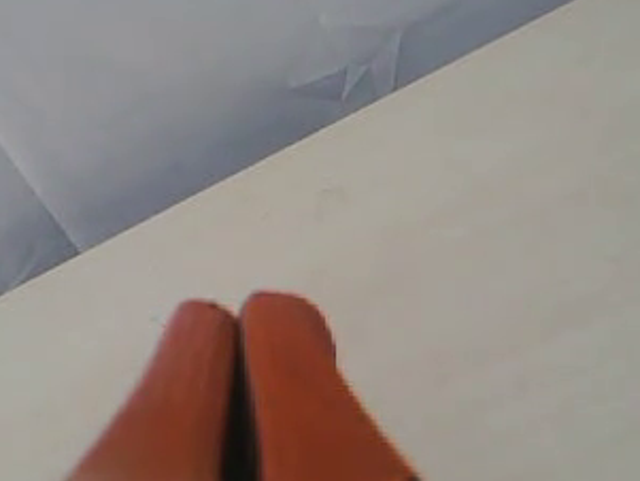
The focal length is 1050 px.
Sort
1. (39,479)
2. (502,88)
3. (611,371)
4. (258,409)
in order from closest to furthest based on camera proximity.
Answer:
(258,409) → (611,371) → (39,479) → (502,88)

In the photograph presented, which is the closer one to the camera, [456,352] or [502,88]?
[456,352]

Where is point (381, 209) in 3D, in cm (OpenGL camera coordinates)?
(3.4, 1.7, -58.5)

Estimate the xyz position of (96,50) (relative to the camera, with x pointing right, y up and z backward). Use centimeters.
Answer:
(-15.6, 13.2, -71.5)

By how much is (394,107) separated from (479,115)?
0.247 feet

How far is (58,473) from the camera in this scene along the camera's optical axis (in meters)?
0.526

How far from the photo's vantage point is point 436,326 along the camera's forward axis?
0.482 meters

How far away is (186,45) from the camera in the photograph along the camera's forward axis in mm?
725

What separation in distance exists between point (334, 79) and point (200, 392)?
0.677 metres

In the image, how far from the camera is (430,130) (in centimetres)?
63.1

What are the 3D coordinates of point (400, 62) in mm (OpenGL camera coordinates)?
(59, 129, -761)

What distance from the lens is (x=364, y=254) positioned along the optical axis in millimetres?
556

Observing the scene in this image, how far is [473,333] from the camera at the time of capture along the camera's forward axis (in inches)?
18.45

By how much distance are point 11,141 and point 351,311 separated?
0.341 m

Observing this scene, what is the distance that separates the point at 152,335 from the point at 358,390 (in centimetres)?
16.1

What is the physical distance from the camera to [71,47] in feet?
2.332

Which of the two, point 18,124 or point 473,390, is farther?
point 18,124

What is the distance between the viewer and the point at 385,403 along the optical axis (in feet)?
1.504

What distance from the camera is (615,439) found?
392 millimetres

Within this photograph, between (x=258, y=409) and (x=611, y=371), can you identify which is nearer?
(x=258, y=409)

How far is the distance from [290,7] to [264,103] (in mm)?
75

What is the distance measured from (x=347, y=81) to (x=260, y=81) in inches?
2.54

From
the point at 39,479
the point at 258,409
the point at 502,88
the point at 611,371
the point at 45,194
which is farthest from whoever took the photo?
the point at 45,194
